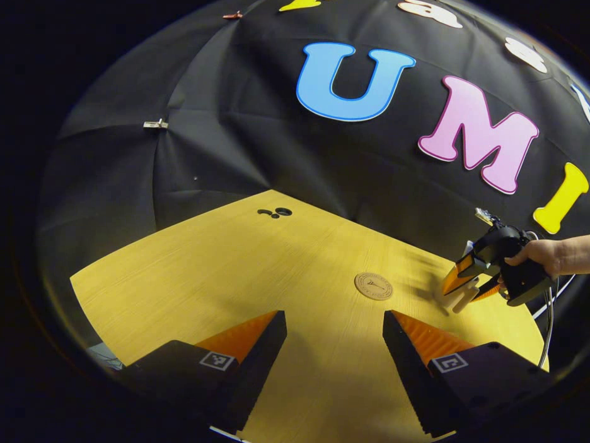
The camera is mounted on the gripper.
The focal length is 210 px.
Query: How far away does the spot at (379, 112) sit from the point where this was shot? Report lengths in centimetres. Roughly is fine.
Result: 44cm
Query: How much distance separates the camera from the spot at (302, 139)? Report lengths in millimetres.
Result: 590mm
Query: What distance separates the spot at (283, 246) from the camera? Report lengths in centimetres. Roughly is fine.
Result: 47cm
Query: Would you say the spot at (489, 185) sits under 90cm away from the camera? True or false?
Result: true
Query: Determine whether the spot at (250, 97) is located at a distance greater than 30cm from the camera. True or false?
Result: true
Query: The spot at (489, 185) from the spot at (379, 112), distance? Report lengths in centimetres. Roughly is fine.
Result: 42cm
